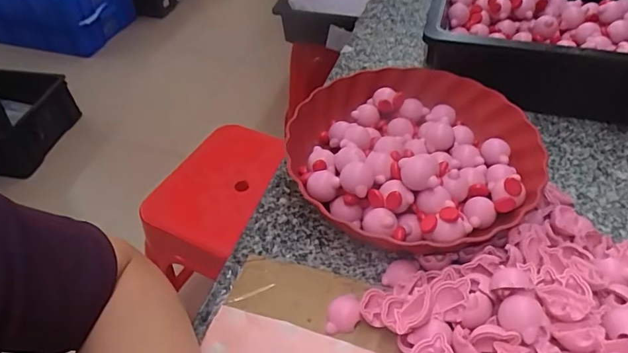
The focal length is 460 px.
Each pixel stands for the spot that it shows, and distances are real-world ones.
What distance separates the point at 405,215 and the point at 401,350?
0.113m

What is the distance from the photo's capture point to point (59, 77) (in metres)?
1.529

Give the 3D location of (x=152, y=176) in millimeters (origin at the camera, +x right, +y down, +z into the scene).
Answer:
(-598, 1, 1706)

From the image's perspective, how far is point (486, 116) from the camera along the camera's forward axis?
494mm

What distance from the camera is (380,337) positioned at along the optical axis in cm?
35.2

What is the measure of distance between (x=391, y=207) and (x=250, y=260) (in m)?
0.132

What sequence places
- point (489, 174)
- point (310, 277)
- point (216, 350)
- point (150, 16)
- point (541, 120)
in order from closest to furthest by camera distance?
point (216, 350) → point (310, 277) → point (489, 174) → point (541, 120) → point (150, 16)

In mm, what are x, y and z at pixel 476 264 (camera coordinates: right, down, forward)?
(126, 68, 352)

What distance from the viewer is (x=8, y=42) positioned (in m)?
1.813

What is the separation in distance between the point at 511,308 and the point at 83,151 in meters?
1.726

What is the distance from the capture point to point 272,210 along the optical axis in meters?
0.443

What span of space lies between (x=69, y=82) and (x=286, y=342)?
5.490 feet

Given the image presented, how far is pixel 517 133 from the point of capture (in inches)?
18.00

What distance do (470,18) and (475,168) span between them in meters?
0.265

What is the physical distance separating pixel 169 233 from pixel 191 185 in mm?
99

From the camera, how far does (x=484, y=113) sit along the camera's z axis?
0.495 meters

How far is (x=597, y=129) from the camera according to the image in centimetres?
50.4

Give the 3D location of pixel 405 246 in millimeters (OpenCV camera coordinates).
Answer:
(72, 55, 361)

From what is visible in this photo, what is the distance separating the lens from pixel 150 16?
211.9 cm

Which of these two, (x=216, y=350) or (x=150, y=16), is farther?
(x=150, y=16)

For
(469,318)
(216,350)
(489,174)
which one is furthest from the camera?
(489,174)

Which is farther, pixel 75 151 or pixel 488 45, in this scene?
pixel 75 151

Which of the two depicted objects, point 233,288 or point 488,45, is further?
point 488,45
